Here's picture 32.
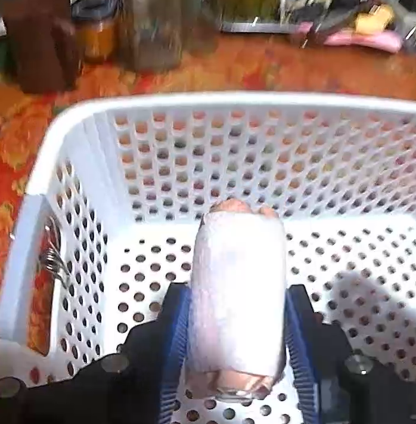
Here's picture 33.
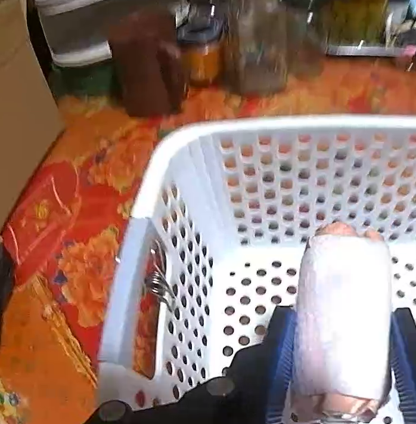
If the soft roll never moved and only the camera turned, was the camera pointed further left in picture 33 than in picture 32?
yes
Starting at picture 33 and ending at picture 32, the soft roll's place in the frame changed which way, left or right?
left
